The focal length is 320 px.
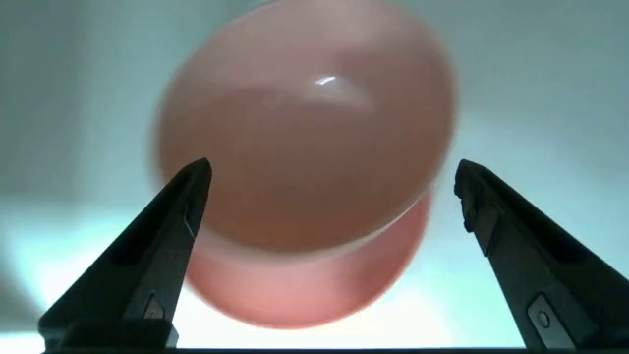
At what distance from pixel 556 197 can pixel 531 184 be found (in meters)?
0.01

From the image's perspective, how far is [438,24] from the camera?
0.20 metres

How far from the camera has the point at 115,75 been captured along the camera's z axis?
0.26 metres

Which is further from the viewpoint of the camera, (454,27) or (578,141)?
(454,27)

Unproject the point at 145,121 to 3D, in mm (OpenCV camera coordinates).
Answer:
(-125, -44, 241)

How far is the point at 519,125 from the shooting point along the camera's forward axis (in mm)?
170

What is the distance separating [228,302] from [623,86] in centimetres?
23.2

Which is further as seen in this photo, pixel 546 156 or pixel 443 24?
pixel 443 24

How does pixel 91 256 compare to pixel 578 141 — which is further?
pixel 91 256

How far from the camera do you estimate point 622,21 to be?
0.17m

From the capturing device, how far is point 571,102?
167 mm

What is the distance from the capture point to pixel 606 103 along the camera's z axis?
0.534 ft

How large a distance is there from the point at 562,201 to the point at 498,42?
0.323 ft

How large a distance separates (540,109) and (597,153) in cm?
3.4

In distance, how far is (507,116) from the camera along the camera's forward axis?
0.568 feet

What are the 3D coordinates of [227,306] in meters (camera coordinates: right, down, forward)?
(-0.043, 0.064, 0.164)

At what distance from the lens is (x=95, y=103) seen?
25.2 cm

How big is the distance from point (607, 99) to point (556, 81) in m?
0.02

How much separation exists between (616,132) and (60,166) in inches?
13.82

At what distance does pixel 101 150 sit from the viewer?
240 millimetres

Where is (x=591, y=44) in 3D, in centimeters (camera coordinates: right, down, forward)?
(15.4, -7.5, 17.5)
